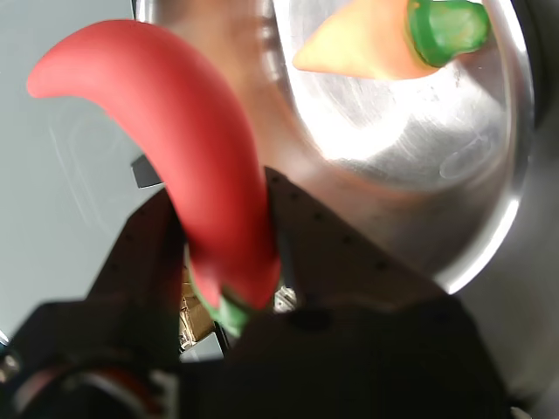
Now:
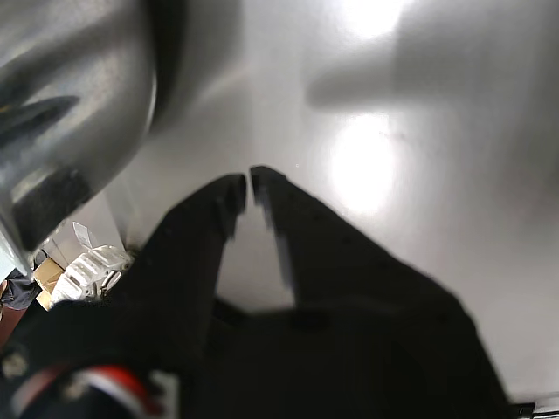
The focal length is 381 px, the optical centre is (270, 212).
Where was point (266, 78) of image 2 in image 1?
out of view
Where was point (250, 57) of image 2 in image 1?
out of view
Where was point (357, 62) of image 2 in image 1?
out of view
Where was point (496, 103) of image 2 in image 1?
out of view
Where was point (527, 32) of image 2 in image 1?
out of view
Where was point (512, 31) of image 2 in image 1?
out of view
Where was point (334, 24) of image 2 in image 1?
out of view
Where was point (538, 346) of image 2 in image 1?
out of view
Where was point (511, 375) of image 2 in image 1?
out of view
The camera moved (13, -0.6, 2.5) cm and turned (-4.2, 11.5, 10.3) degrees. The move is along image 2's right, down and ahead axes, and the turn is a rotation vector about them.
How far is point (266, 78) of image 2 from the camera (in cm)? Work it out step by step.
Same point in image 1: out of view, so can't triangulate
Depth by eye ≈ 13.3 cm
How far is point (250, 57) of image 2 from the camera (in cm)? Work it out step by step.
Same point in image 1: out of view, so can't triangulate
Depth by eye ≈ 13.0 cm
